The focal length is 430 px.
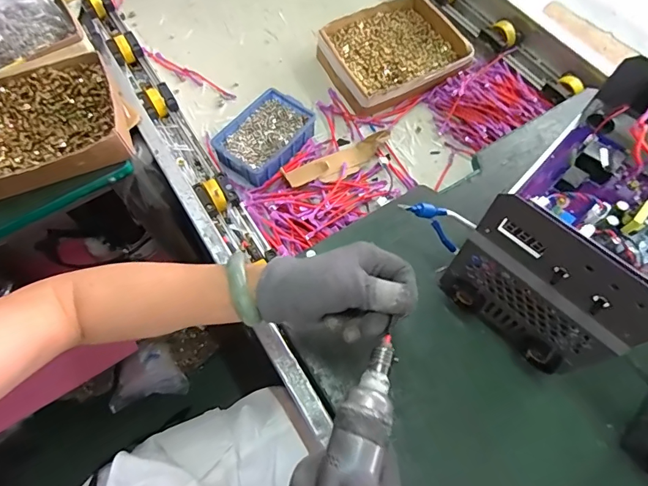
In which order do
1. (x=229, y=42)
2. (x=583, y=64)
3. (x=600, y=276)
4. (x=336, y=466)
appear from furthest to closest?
1. (x=229, y=42)
2. (x=583, y=64)
3. (x=600, y=276)
4. (x=336, y=466)

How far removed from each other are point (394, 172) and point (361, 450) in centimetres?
46.2

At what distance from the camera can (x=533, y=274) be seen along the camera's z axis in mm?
380

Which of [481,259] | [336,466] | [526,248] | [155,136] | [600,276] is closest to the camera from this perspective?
[336,466]

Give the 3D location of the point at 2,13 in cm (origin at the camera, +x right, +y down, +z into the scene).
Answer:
(-47.4, -33.9, 60.6)

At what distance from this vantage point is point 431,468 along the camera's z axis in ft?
1.43

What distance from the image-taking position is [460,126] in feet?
2.33

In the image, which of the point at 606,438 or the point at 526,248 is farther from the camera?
the point at 606,438

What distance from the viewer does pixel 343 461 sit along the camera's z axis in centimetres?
30.3

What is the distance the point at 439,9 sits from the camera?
78.7 centimetres

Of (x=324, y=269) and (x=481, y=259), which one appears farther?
(x=481, y=259)

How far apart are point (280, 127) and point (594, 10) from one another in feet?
1.87

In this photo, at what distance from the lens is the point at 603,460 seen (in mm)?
448

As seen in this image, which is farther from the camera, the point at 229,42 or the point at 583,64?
the point at 229,42

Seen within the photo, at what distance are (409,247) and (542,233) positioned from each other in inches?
7.64

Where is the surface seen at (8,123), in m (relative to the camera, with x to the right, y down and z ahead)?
(-0.437, -0.165, 0.572)

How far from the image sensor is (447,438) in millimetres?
449

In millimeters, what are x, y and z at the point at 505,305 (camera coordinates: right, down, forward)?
(178, 62, 442)

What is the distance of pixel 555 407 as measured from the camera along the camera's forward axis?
1.512ft

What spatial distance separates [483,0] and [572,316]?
24.68 inches

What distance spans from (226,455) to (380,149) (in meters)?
0.48

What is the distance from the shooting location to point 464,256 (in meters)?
0.44

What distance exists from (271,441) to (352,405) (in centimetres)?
27.0
